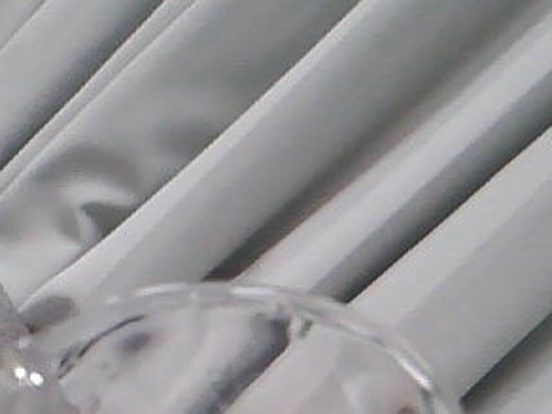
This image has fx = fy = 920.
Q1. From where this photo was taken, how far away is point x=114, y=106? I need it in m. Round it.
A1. Somewhere near 0.73 m.

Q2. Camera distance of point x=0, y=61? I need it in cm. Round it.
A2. 80 cm.

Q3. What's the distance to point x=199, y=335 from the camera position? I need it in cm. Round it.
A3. 11 cm, roughly.

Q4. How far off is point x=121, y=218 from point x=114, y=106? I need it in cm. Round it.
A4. Looks like 9 cm.

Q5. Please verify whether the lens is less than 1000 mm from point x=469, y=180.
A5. Yes.

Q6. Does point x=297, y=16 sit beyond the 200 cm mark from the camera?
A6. No.

